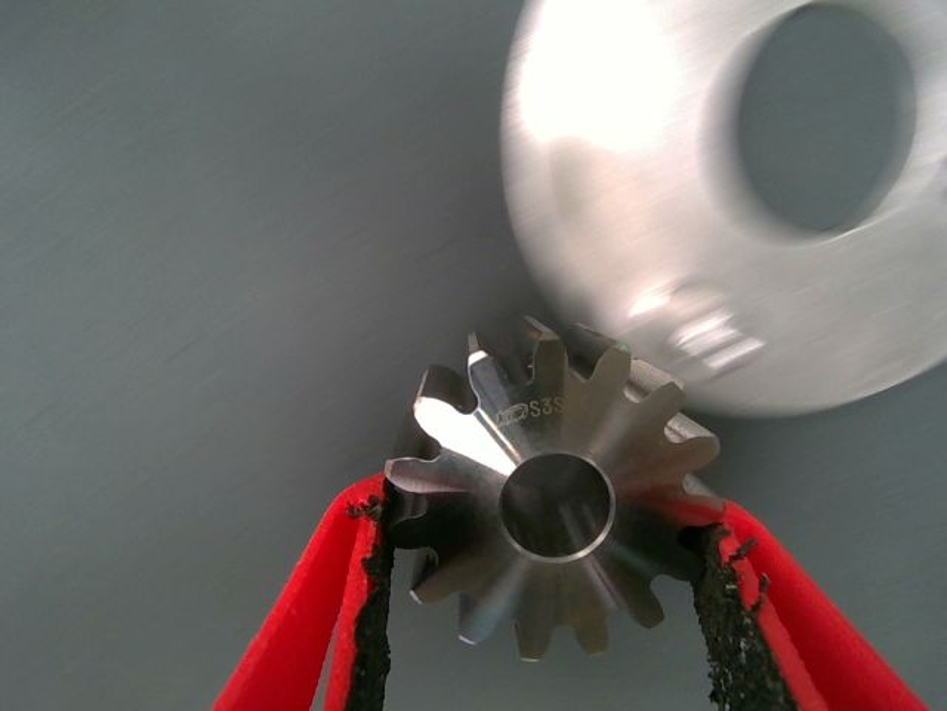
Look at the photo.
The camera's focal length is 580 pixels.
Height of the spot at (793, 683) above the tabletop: 9 centimetres
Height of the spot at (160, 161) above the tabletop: 0 centimetres
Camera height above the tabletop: 14 centimetres
